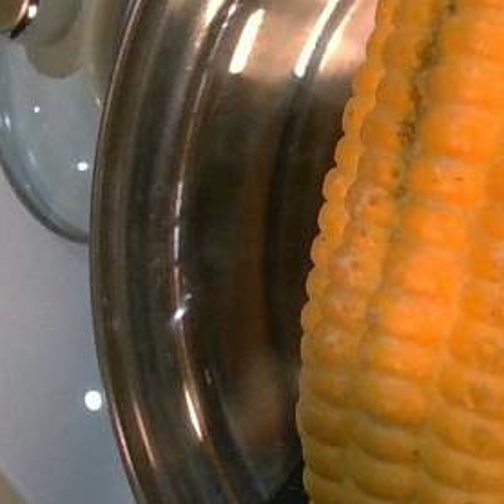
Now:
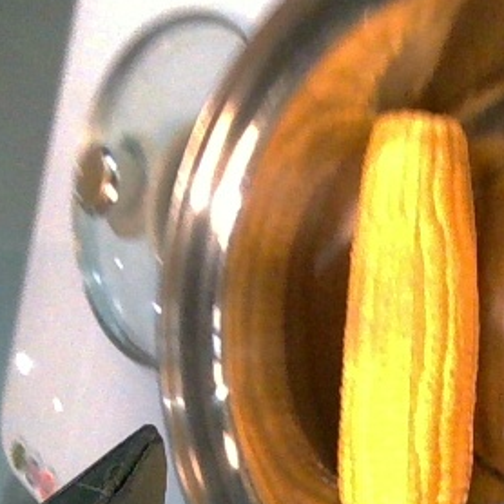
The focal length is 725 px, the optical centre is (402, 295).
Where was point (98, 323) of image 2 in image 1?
[6, 176]
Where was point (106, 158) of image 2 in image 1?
out of view
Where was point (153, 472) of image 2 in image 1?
on the gripper
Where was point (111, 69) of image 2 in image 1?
out of view
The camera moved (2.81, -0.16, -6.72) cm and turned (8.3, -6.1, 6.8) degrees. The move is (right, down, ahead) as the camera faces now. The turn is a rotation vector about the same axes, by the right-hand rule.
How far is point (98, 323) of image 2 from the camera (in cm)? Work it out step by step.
In image 1: (6, 176)
Lens distortion: small
With the camera's turn undone = (6, 176) rotated by (-8.3, 6.1, -6.8) degrees = (99, 326)
Parallax in y = 326 - 323 = 3 px, too small to triangulate
Depth by eye ≈ 53.7 cm
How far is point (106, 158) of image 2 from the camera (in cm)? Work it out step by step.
In image 1: out of view, so can't triangulate
Depth by eye ≈ 44.1 cm
